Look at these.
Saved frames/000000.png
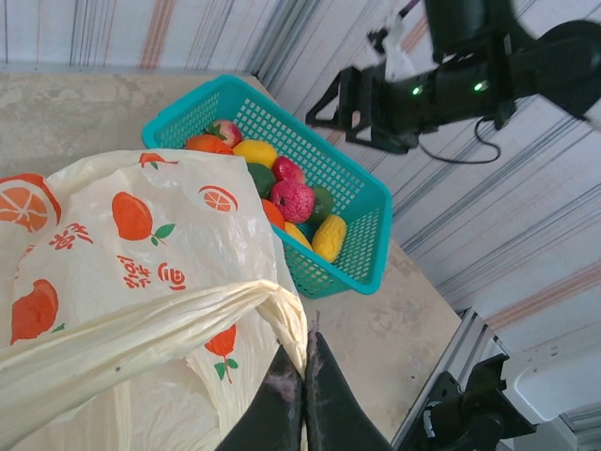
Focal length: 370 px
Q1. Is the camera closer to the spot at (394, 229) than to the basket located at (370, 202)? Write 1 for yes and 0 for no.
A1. 0

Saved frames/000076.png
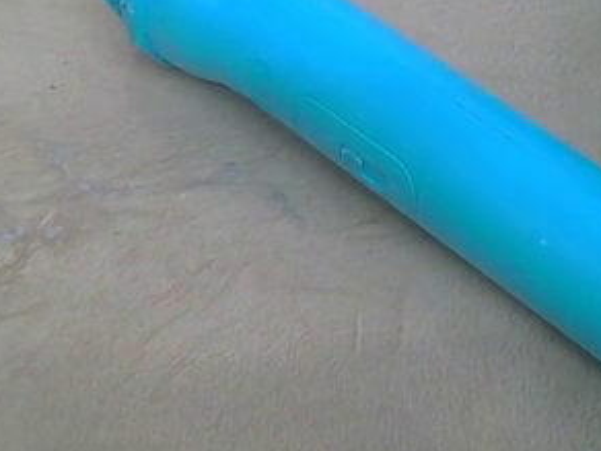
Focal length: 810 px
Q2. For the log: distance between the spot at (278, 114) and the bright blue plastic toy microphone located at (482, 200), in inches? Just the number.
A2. 2.3

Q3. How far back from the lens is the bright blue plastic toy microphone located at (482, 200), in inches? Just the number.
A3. 6.5

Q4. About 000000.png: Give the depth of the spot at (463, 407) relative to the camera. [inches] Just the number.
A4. 17.8

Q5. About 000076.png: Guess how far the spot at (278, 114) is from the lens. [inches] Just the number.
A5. 7.8

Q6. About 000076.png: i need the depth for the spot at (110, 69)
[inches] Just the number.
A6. 9.3

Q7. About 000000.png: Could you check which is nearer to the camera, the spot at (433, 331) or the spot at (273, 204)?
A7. spot at (273, 204)

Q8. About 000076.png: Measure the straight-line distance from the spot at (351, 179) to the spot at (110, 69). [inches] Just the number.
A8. 3.3

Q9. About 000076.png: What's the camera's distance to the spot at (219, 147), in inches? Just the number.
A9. 8.5

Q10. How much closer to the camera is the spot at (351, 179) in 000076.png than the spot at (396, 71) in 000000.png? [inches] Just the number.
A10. 7.4

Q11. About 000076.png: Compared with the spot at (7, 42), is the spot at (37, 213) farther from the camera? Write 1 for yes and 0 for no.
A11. 0

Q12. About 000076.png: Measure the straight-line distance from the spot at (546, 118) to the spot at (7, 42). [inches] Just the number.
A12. 6.4

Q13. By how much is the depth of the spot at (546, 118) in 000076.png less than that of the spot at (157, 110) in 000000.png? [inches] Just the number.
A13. 15.7

